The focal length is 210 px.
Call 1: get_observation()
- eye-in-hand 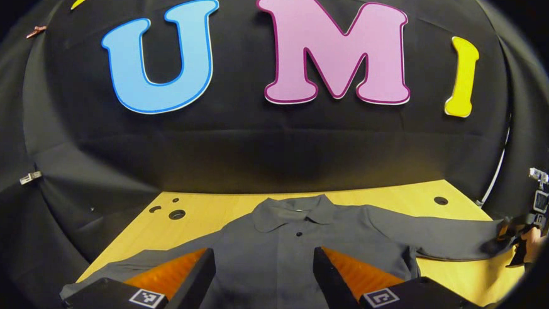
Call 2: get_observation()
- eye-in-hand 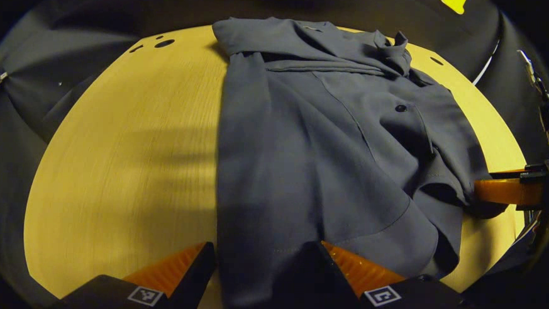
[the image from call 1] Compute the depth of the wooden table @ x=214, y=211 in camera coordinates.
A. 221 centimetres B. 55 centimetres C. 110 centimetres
B
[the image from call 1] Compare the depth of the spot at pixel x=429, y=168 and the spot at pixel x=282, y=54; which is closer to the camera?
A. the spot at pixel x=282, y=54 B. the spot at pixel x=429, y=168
A
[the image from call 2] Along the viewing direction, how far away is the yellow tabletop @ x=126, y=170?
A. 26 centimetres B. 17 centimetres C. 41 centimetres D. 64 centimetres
B
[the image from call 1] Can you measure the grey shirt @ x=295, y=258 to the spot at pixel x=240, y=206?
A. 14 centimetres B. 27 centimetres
B
